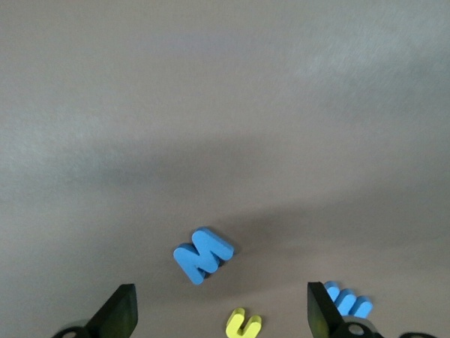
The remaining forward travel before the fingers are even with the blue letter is 46 millimeters.
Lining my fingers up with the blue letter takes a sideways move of 16 millimeters to the left.
